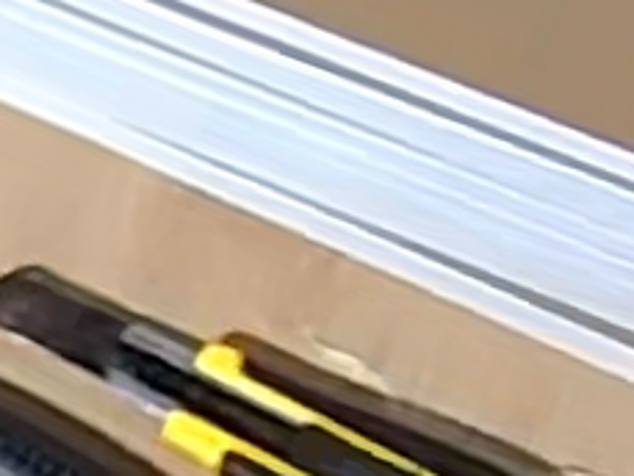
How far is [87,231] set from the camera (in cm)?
48.6

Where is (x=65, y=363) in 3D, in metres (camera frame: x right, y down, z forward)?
(-0.066, 0.033, 0.465)

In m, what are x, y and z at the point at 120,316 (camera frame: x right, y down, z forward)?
(-0.052, 0.021, 0.474)

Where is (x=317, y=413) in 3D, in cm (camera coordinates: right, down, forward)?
(0.0, 4.5, 46.7)

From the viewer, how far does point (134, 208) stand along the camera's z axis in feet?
1.609

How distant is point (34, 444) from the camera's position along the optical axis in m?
0.451

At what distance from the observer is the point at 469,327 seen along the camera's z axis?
1.632ft

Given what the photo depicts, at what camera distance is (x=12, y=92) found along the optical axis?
18.60 inches

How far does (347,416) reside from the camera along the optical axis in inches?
18.53

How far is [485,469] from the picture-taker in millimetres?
470

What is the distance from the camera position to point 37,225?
483 mm

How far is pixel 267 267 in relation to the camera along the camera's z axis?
0.493 metres
